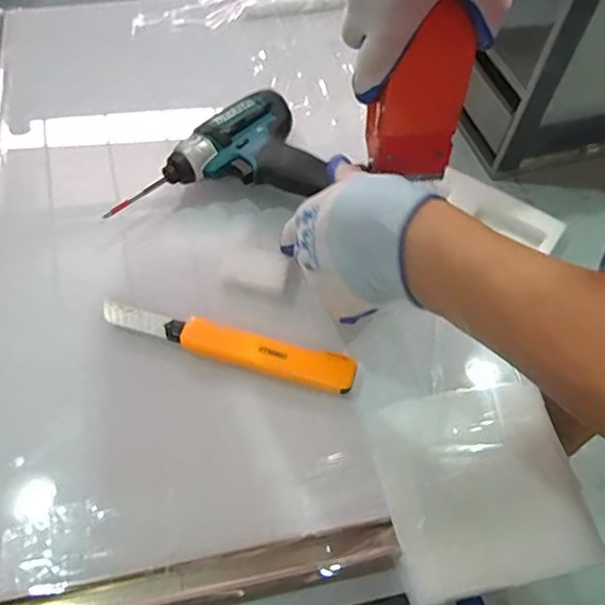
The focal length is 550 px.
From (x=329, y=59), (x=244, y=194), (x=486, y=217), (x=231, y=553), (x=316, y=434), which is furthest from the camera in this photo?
(x=486, y=217)

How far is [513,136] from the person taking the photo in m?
1.274

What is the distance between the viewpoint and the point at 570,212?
132.2 cm

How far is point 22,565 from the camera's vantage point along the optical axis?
37.0 centimetres

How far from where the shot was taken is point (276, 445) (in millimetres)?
423

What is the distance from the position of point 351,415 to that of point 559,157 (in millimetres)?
1214

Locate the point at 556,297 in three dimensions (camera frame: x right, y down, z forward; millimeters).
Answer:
(124, -2, 270)

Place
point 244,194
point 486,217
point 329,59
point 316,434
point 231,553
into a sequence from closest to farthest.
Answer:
1. point 231,553
2. point 316,434
3. point 244,194
4. point 329,59
5. point 486,217

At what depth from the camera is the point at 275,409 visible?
0.438 m

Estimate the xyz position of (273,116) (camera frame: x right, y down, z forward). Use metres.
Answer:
(-0.029, -0.184, 0.550)

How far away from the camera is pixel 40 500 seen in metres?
0.391

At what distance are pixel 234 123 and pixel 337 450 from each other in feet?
1.059

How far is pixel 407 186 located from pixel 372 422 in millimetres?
183

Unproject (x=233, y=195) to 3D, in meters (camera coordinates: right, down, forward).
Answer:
(-0.068, -0.106, 0.546)

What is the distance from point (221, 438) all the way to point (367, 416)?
11.5 centimetres

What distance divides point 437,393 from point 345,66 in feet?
1.532

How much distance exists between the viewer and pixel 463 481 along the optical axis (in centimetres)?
40.2

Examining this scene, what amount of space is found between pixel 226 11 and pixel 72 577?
651 mm

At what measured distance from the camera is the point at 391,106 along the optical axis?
1.333 ft

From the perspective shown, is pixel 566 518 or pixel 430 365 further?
pixel 430 365

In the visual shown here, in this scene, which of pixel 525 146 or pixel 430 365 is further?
pixel 525 146

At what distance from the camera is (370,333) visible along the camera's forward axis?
18.48 inches
